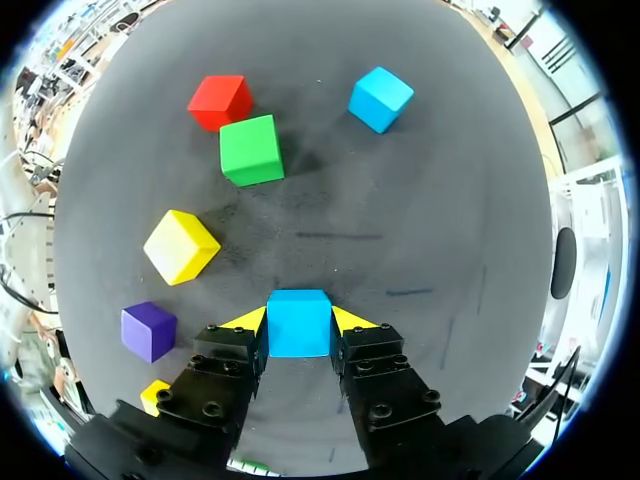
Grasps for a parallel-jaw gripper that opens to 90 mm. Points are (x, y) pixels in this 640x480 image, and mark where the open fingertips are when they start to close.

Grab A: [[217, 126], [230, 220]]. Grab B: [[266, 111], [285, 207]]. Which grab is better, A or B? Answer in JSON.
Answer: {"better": "B", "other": "blocked"}

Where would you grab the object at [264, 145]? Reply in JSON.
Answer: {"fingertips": [[216, 168], [299, 149]]}

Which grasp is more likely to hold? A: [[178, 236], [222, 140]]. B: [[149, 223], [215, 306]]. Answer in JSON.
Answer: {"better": "B", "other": "finger_hits_object"}

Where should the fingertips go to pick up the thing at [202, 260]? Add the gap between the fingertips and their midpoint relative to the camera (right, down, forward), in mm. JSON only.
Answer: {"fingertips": [[160, 289], [226, 197]], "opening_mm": 80, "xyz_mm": [-74, 8, 118]}

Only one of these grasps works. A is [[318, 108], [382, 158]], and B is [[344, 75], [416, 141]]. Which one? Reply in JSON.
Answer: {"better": "B", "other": "misses"}

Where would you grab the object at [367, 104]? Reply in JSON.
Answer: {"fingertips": [[348, 85], [407, 130]]}

